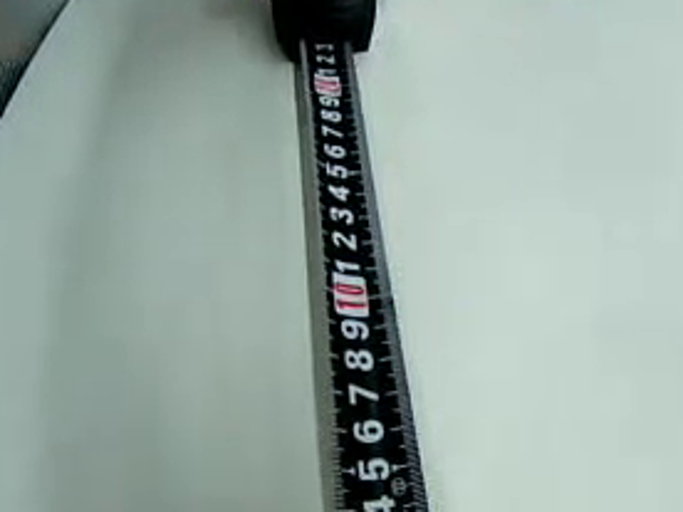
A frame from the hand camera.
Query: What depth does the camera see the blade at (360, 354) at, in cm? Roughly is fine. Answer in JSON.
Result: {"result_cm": 14}
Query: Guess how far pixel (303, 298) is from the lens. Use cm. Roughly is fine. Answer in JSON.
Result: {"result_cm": 16}
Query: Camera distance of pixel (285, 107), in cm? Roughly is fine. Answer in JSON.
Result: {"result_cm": 21}
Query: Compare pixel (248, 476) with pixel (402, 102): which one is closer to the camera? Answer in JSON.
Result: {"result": "pixel (248, 476)"}
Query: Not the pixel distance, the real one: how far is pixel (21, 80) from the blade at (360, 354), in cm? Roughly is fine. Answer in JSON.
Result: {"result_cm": 30}
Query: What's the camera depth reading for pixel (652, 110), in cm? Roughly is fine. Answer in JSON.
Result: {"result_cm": 20}
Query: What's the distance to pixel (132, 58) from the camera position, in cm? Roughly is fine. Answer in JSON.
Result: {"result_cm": 26}
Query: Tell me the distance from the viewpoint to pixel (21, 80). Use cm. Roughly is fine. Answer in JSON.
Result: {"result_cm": 28}
